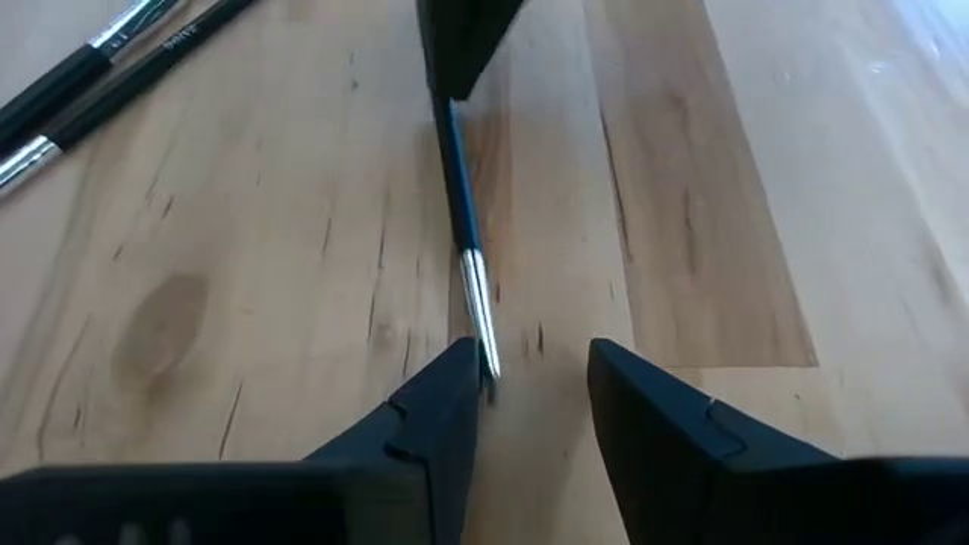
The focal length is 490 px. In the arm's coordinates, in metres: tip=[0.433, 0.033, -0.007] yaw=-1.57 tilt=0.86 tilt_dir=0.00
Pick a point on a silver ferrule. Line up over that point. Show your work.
Silver ferrule: pixel (476, 309)
Going straight down, the gripper lands at: (539, 361)
Gap right in the picture: about -0.015 m
Gap up in the picture: about 0.013 m
Picture right, in the arm's axes = (cos(yaw), sin(yaw)) = (cos(-1.57), sin(-1.57)) = (0.001, -1.000)
Picture up, in the arm's axes = (-sin(yaw), cos(yaw)) = (1.000, 0.001)
Move = gap right * picture right + gap up * picture up = -0.015 * (0.001, -1.000) + 0.013 * (1.000, 0.001) = (0.013, 0.015) m
New position = tip + move = (0.433, 0.033) + (0.013, 0.015) = (0.446, 0.048) m
Distance to move = sqrt(0.013^2 + 0.015^2) = 0.01985 m
Lined up to begin with (within 0.02 m)? 0.01985 < 0.02, so yes
